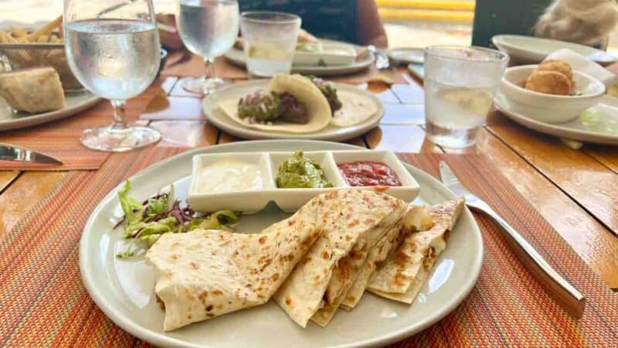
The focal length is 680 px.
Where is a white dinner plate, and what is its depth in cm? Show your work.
Pixel: (260, 134)
Endpoints: (202, 109), (378, 123)
Apparent size = √((378 − 202)² + (123 − 109)²) = 177 px
Actual size ≈ 19.3 cm
Distance = focal length × actual size ÷ apparent size = 680 × 19.3 ÷ 177 = 74.1 cm
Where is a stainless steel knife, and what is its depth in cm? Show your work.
Pixel: (521, 249)
Endpoints: (439, 162), (583, 311)
Apparent size = √((583 − 439)² + (311 − 162)²) = 207 px
Actual size ≈ 15.1 cm
Distance = focal length × actual size ÷ apparent size = 680 × 15.1 ÷ 207 = 49.6 cm
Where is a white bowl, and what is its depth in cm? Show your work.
Pixel: (550, 101)
Endpoints: (500, 90), (599, 100)
Apparent size = √((599 − 500)² + (100 − 90)²) = 100 px
Actual size ≈ 11.2 cm
Distance = focal length × actual size ÷ apparent size = 680 × 11.2 ÷ 100 = 76.2 cm
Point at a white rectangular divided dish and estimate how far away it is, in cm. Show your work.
Pixel: (270, 173)
Endpoints: (189, 187), (407, 171)
Apparent size = √((407 − 189)² + (187 − 171)²) = 219 px
Actual size ≈ 18.5 cm
Distance = focal length × actual size ÷ apparent size = 680 × 18.5 ÷ 219 = 57.4 cm
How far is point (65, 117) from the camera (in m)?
0.743
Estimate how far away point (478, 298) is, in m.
0.479
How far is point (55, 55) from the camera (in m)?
0.776
